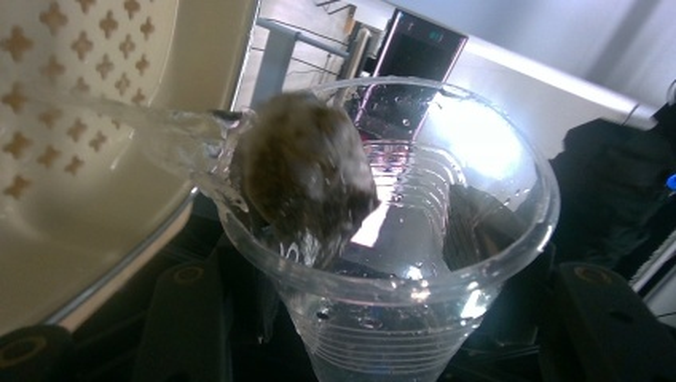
Operator: I'd like to know the distance between the surface at <289, 69> and the surface at <310, 51>. Give it in metres. Answer in a sentence.
Robot: The vector from the surface at <289, 69> to the surface at <310, 51> has a length of 0.17m.
Operator: distance the surface at <316, 78> and the surface at <294, 74>
Give it in metres. Tell me briefly.
Robot: The surface at <316, 78> and the surface at <294, 74> are 0.13m apart.
Operator: Estimate the distance between the camera and the surface at <316, 78>. Give it in metres. Answer in a sentence.
Robot: Judging by eye, the surface at <316, 78> is 2.02m from the camera.
Operator: distance from camera to the surface at <396, 35> (metres)? Tell me briefly.
Robot: The surface at <396, 35> is at a depth of 1.78m.
Operator: Give me the range from the camera to the surface at <310, 51>. Give it in metres. Tell me briefly.
Robot: The surface at <310, 51> is at a depth of 1.90m.
Operator: Length of the straight line joining the surface at <396, 35> and the surface at <278, 77> (metres)? Answer in a sentence.
Robot: The distance separating the surface at <396, 35> and the surface at <278, 77> is roughly 0.66m.
